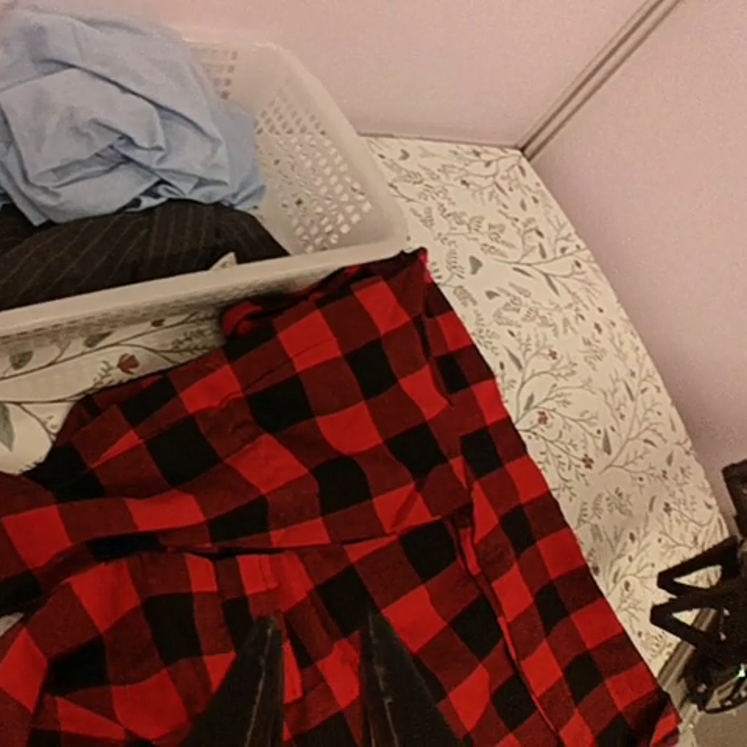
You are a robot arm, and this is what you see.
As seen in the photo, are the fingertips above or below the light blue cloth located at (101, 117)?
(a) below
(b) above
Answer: (a) below
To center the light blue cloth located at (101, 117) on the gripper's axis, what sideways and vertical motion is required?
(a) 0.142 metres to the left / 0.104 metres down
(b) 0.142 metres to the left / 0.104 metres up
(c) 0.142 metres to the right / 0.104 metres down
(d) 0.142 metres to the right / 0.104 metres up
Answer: (b) 0.142 metres to the left / 0.104 metres up
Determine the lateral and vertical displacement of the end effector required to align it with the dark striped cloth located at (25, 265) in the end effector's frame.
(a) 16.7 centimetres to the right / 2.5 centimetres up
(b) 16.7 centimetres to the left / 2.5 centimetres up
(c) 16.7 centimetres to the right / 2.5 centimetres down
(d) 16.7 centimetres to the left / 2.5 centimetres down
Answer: (b) 16.7 centimetres to the left / 2.5 centimetres up
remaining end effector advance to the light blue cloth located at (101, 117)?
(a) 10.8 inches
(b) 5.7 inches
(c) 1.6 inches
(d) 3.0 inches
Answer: (a) 10.8 inches
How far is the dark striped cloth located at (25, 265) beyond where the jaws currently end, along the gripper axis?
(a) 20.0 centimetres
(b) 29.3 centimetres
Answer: (a) 20.0 centimetres
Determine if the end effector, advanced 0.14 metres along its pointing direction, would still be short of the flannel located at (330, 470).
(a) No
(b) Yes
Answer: (b) Yes
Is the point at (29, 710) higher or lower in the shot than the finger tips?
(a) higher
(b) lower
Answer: (b) lower
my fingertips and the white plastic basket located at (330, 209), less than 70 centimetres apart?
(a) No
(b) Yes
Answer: (b) Yes
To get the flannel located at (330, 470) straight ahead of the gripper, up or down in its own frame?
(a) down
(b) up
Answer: (a) down
